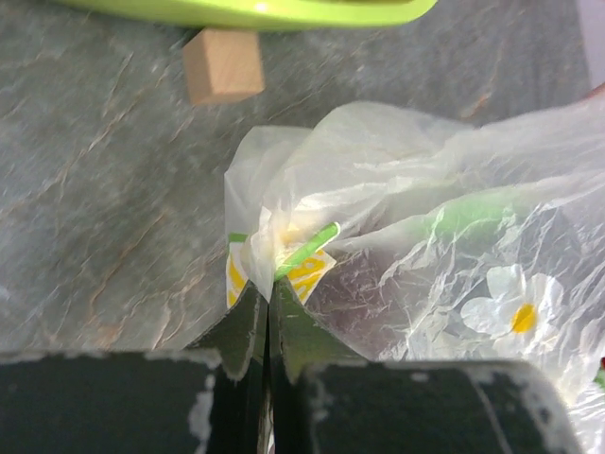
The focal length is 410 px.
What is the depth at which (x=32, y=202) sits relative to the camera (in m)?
0.174

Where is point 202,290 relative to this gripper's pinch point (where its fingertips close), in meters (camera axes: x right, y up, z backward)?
(-0.044, -0.017, -0.078)

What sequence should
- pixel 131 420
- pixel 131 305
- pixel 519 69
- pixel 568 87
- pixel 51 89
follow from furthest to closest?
pixel 568 87, pixel 519 69, pixel 131 305, pixel 51 89, pixel 131 420

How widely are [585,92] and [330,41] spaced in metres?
0.429

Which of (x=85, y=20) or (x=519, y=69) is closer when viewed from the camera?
(x=85, y=20)

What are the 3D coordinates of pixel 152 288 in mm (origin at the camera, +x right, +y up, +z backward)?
(-79, -32, -209)

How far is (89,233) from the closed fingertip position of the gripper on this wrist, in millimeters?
100

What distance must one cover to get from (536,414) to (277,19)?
165mm

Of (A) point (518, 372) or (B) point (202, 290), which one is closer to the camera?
(A) point (518, 372)

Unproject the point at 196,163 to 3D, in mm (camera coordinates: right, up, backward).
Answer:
(-59, 35, -222)

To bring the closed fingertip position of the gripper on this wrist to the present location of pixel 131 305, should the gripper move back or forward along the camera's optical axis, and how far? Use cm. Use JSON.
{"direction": "forward", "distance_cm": 5.4}

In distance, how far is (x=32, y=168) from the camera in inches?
6.84

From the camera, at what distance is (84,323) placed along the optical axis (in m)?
0.190

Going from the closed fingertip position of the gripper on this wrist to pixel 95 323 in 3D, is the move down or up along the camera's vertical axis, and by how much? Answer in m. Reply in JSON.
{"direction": "down", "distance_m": 0.028}

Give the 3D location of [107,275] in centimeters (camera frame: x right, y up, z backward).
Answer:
(-9.6, -2.4, -19.5)

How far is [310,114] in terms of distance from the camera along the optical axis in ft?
0.883

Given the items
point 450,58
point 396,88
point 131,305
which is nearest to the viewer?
point 131,305

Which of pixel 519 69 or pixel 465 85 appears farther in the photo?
pixel 519 69

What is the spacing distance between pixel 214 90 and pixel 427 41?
8.73 inches

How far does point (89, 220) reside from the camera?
189 mm

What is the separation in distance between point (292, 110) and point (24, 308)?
183 mm

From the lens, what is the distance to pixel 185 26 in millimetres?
198

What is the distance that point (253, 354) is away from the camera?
78 millimetres

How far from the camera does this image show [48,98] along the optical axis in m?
0.177

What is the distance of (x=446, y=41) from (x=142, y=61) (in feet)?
0.873

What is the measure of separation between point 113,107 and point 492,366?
20.5 centimetres

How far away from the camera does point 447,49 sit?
0.358 meters
